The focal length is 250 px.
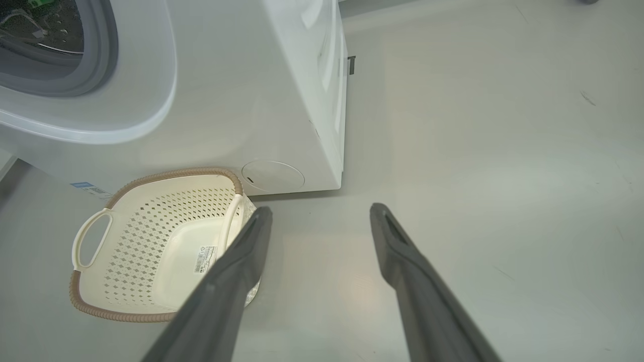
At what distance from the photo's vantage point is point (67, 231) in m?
0.666

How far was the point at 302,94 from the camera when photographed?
0.882 ft

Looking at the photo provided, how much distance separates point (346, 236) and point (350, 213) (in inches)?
1.73

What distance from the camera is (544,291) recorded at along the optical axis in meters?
0.323

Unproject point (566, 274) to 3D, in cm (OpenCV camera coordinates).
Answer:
(33.8, 13.1, 32.6)

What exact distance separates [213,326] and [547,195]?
0.502 m

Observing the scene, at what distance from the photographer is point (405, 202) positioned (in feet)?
1.446

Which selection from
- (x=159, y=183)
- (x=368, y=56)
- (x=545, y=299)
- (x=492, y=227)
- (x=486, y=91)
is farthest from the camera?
(x=368, y=56)

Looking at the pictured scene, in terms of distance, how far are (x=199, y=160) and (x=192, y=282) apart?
0.804 ft

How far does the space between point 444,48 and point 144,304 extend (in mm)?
852

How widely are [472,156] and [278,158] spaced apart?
0.350 meters

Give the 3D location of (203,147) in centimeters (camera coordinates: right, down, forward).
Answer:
(-17.0, -4.6, 36.1)

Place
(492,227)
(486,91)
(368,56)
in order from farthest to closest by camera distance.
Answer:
(368,56)
(486,91)
(492,227)

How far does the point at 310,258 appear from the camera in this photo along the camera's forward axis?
1.433 ft

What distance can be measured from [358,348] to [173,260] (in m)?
0.402

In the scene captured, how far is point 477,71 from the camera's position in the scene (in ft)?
1.793

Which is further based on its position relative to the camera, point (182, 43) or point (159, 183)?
point (159, 183)

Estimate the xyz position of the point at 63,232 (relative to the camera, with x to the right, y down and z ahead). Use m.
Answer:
(-0.721, 0.152, 0.667)

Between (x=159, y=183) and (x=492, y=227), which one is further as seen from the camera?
(x=159, y=183)

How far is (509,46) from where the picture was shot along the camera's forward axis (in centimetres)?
56.0

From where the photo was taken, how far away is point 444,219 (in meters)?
0.408

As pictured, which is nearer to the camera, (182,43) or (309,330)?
(182,43)

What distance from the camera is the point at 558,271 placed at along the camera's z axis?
1.082ft
